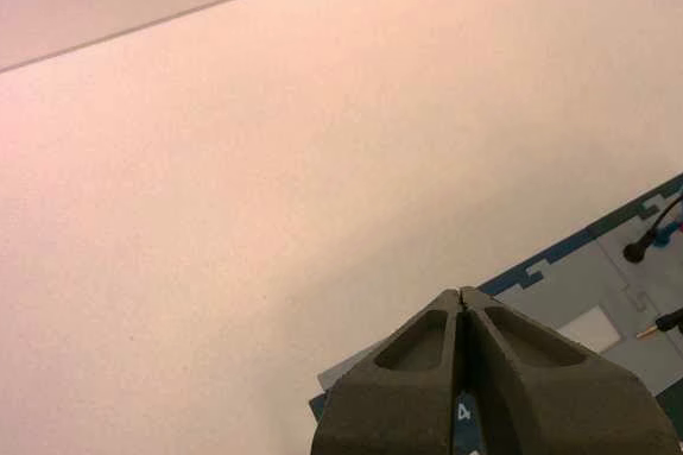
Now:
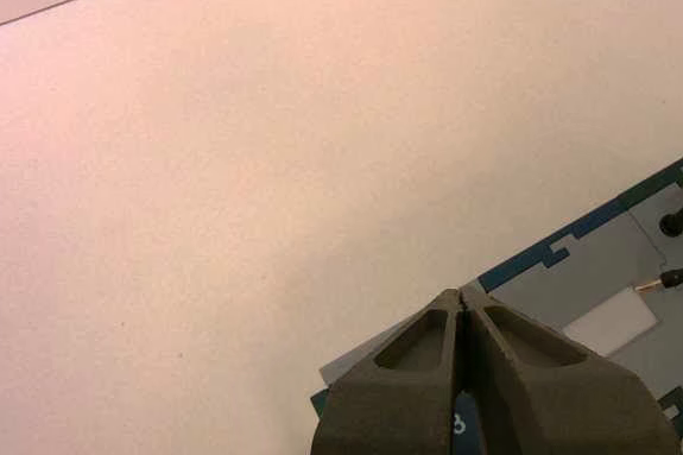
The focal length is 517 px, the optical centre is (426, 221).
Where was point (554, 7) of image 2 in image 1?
[534, 58]
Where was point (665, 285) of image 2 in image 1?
[628, 306]
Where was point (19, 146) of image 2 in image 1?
[39, 172]
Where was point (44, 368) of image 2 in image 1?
[54, 379]
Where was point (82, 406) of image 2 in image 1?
[89, 416]
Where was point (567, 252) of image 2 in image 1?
[541, 275]
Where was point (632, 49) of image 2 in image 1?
[604, 96]
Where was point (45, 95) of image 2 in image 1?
[65, 125]
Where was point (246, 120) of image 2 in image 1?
[252, 153]
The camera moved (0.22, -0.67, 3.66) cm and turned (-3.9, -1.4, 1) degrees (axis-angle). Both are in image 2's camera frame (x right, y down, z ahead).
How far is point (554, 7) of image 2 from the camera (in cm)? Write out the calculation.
Match in image 1: (534, 58)
Lens distortion: small
Without the rotation = (534, 58) rotated by (3.9, 1.4, -1) degrees = (547, 15)
Disparity in y = 15 - 7 = 8 px, too small to triangulate
Depth by eye ~ 46.9 cm
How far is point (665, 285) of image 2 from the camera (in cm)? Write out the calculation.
Match in image 1: (628, 306)
Lens distortion: small
Without the rotation = (628, 306) rotated by (3.9, 1.4, -1) degrees = (642, 267)
Disparity in x = 642 - 665 = -23 px
Pixels from centre = 642 - 426 = 216 px
Depth = (focal length * move right - pixels from centre * move ahead) / disparity = (517 * 0.22 - 216 * 3.66) / (-23) = (113.74 - 790.56) / (-23) = -676.82 / (-23) = 29.4 cm
